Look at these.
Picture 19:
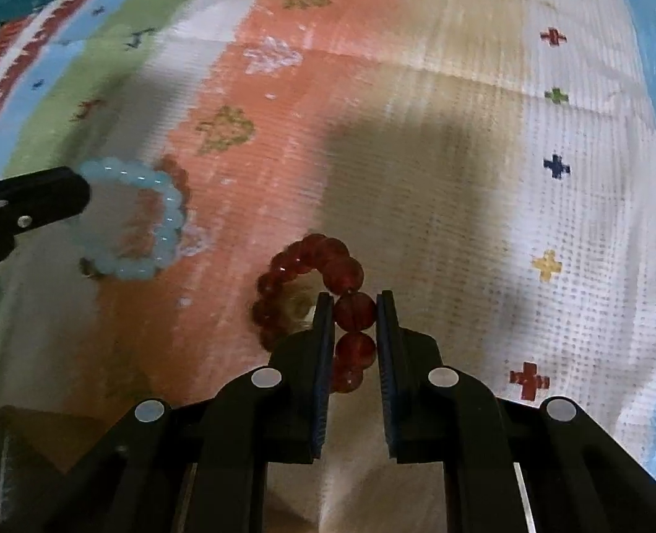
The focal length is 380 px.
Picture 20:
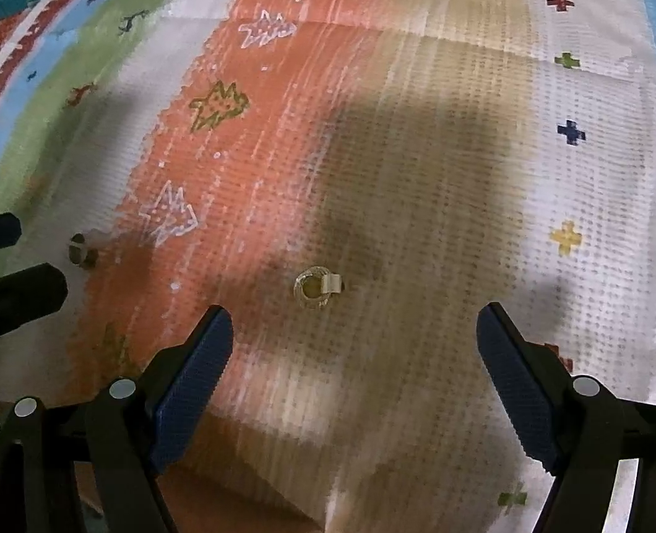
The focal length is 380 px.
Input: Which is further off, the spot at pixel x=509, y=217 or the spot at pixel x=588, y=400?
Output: spot at pixel x=509, y=217
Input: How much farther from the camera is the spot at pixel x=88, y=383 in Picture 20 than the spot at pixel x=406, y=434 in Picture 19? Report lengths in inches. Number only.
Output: 3.9
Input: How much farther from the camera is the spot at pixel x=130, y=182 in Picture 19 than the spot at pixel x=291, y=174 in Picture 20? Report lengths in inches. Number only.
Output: 1.4
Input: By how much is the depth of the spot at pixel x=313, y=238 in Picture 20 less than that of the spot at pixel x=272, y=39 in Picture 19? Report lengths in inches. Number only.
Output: 2.6
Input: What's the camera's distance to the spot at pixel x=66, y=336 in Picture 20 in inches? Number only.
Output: 7.0
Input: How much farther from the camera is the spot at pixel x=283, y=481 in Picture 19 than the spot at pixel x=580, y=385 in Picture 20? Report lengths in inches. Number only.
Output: 3.4
